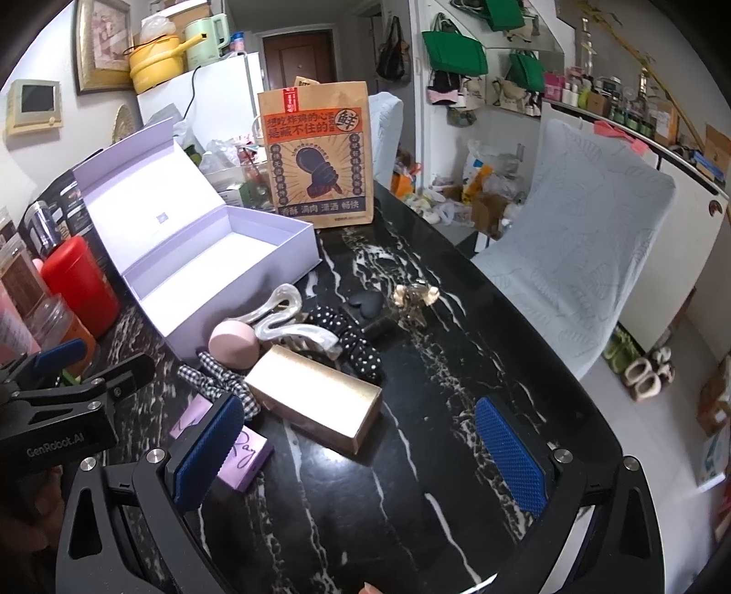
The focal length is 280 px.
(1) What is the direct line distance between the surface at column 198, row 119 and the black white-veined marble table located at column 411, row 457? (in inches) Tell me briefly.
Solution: Somewhere around 47.7 inches.
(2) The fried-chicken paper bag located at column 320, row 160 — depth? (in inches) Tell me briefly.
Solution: About 14.3 inches from the camera.
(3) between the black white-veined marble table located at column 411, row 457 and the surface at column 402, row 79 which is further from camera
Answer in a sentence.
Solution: The surface at column 402, row 79, it's more distant.
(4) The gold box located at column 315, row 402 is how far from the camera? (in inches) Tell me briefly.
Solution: Roughly 7.5 inches.
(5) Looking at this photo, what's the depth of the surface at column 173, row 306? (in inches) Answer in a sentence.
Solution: That's 13.1 inches.
